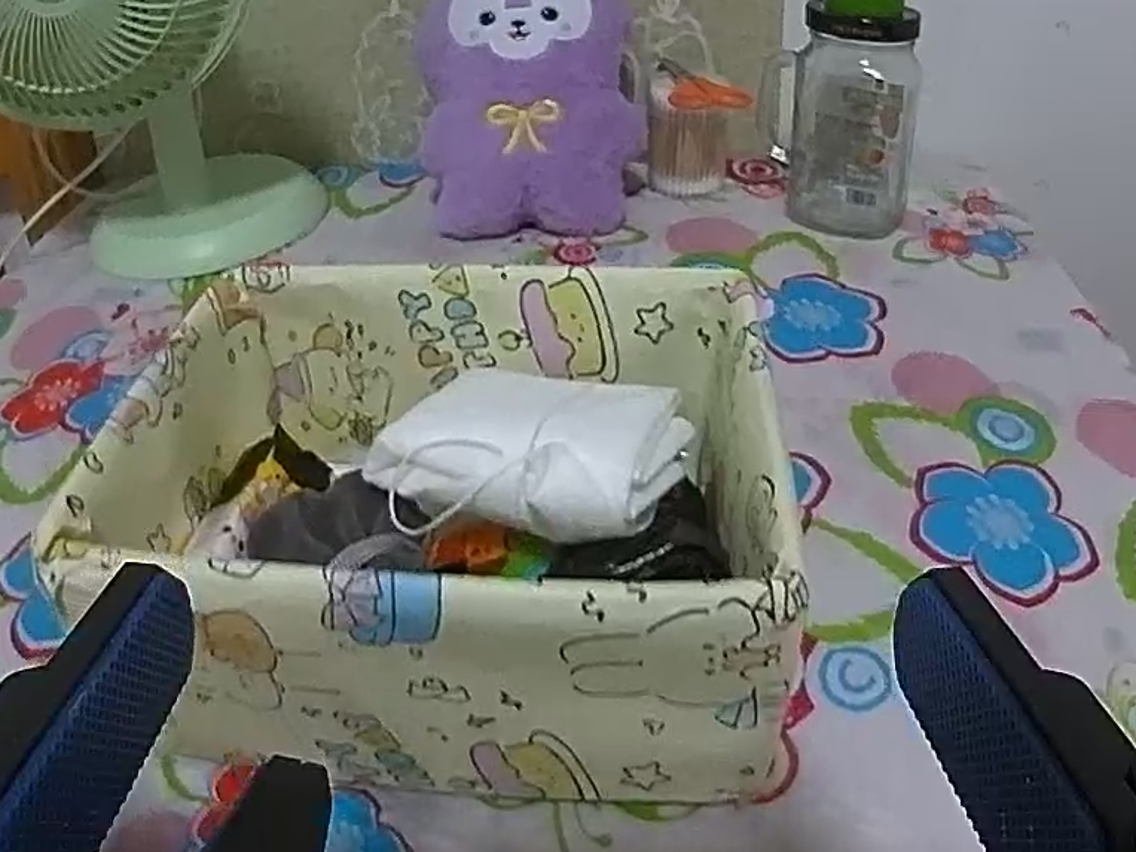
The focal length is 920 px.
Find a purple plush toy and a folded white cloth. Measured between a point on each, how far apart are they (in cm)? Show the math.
Purple plush toy: at (528, 85), depth ≈ 54.2 cm
Folded white cloth: at (550, 442), depth ≈ 25.1 cm
Offset across the image ≈ 17.6 cm
Depth offset = 54.2 - 25.1 = 29.1 cm
Straight-line distance = √(offset across the image² + depth offset²) = √(17.6² + 29.1²) = 34.0 cm
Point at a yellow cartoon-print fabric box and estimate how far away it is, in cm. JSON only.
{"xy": [521, 702], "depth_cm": 21.3}
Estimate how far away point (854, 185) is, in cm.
52.8
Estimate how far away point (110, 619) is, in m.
0.093
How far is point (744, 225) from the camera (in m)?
0.573
